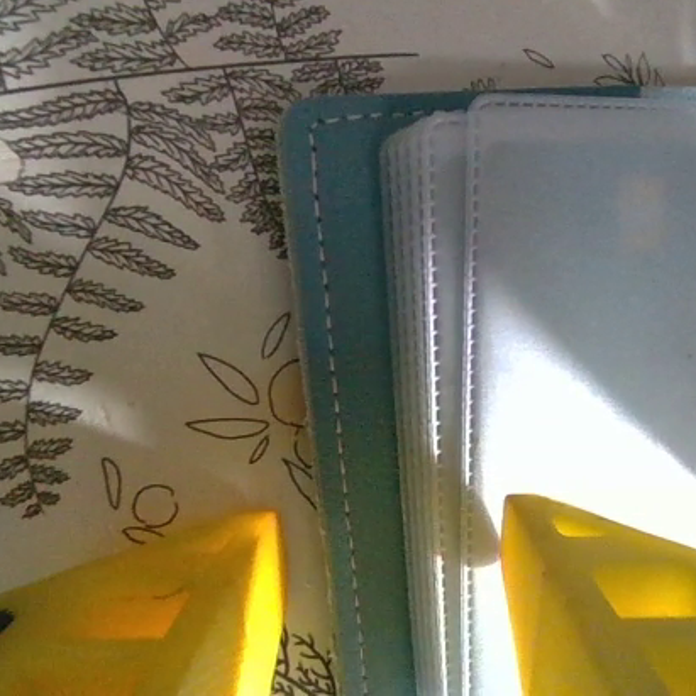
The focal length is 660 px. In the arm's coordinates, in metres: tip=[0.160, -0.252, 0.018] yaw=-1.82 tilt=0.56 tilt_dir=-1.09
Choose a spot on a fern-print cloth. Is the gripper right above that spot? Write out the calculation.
Fern-print cloth: pixel (70, 65)
Spot straight below the gripper: (389, 530)
Gap right in the image: about -0.039 m
Gap up in the image: about 0.062 m
Image right, in the arm's axes = (cos(yaw), sin(yaw)) = (cos(-1.82), sin(-1.82)) = (-0.247, -0.969)
Image up, in the arm's axes = (-sin(yaw), cos(yaw)) = (0.969, -0.247)
Move = gap right * image right + gap up * image up = -0.039 * (-0.247, -0.969) + 0.062 * (0.969, -0.247) = (0.070, 0.022) m
New position = tip + move = (0.160, -0.252) + (0.070, 0.022) = (0.230, -0.230) m
Distance to move = sqrt(0.070^2 + 0.022^2) = 0.073 m
Lined up (within 0.02 m)? 0.073 >= 0.02, so no
